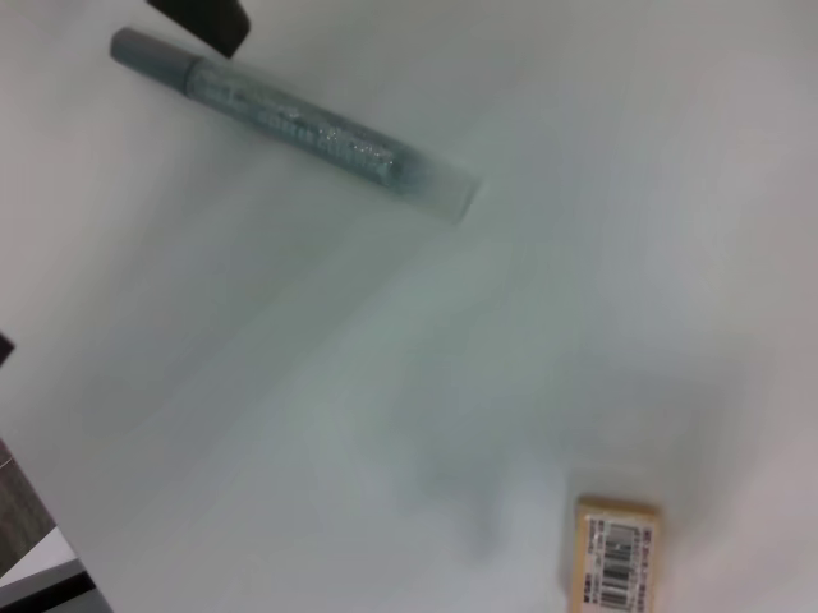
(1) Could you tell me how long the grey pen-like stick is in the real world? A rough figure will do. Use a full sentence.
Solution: The length of the grey pen-like stick is about 130 mm.
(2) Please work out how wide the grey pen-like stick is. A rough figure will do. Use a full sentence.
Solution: For the grey pen-like stick, the width is 13 mm.
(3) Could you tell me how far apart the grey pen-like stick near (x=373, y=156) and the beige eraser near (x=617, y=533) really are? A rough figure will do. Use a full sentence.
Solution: The grey pen-like stick near (x=373, y=156) and the beige eraser near (x=617, y=533) are 125 mm apart.
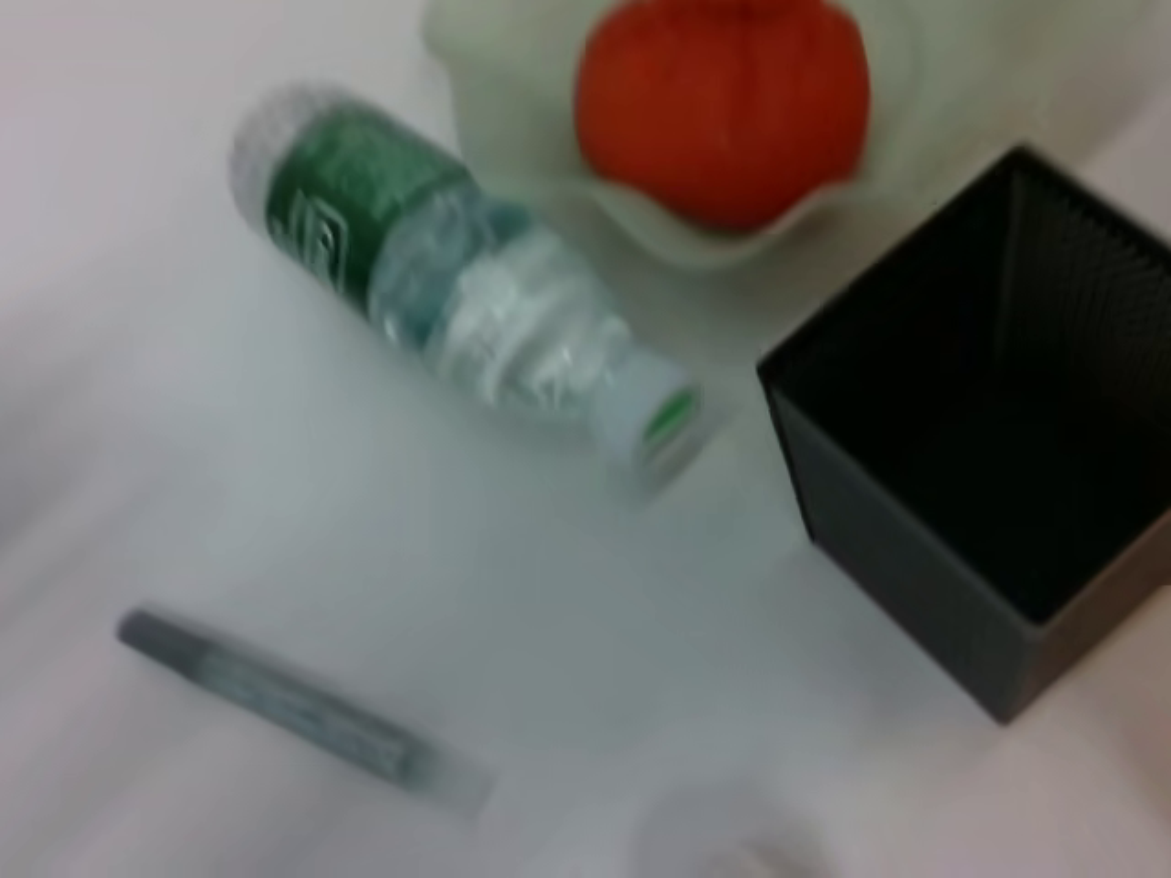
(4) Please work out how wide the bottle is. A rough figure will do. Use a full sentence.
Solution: For the bottle, the width is 53 mm.
